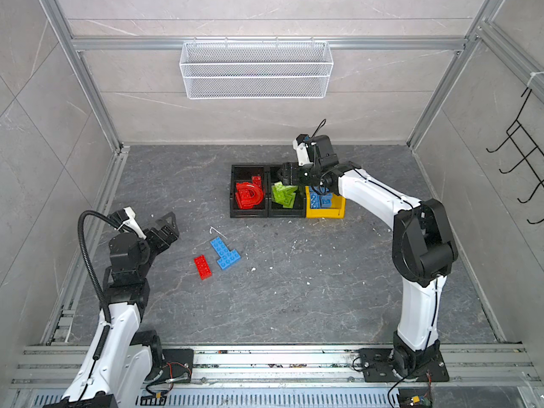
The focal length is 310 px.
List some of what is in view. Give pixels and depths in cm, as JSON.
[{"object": "red lego brick", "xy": [203, 268], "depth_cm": 89.4}, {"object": "aluminium base rail", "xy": [249, 371], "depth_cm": 75.0}, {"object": "white wire mesh basket", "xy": [291, 73], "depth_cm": 90.3}]
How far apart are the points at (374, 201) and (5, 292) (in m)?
0.838
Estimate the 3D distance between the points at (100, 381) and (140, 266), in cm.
25.9
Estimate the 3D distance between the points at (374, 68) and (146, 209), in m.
0.887
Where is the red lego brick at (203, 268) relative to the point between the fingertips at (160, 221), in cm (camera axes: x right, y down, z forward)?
11.1, 14.2, 4.7
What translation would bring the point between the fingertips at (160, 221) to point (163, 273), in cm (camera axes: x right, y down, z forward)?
-0.6, 15.8, 5.8
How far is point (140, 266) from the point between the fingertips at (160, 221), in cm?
17.9
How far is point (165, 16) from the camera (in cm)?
88.9
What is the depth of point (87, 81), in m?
1.011
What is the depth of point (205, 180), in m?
1.118
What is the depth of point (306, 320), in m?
0.821
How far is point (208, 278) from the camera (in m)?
0.889
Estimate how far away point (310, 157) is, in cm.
79.9
